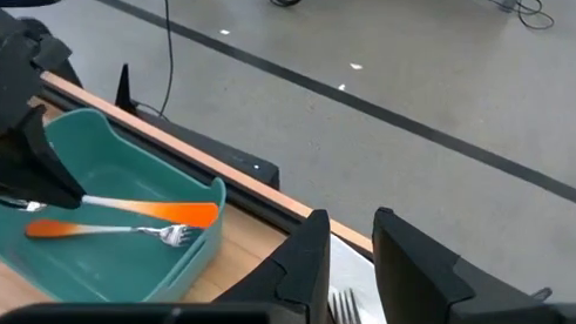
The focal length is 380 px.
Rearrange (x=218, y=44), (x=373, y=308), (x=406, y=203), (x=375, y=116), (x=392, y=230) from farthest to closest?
(x=218, y=44), (x=375, y=116), (x=406, y=203), (x=373, y=308), (x=392, y=230)

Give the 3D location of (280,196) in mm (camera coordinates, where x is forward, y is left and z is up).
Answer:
(415, 7, -37)

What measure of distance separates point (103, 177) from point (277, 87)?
1.380 meters

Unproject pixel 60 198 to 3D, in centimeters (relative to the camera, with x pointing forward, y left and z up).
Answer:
(30.4, 17.3, -2.8)

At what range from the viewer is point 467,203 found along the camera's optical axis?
4.577 feet

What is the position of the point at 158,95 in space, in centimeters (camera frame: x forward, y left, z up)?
(172.9, 56.7, 29.4)

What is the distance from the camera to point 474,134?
1606 mm

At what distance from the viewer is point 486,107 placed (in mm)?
1707

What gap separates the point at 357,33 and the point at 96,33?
52.97 inches

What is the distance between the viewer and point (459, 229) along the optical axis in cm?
132.7

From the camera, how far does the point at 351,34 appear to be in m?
2.015

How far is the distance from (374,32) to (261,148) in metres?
0.997

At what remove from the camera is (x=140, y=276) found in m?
0.371

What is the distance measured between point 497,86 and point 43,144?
1.976 meters

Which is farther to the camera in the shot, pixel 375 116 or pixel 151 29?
pixel 151 29

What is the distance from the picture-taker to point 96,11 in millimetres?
2114

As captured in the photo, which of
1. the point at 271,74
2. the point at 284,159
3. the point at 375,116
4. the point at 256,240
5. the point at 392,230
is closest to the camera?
the point at 392,230

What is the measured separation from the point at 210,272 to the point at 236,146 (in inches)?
47.26

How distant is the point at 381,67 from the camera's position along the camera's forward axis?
185.6 cm

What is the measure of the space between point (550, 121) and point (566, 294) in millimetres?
847

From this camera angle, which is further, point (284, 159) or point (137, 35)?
point (137, 35)

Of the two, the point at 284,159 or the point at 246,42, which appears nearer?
the point at 284,159

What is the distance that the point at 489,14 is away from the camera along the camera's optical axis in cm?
217.8
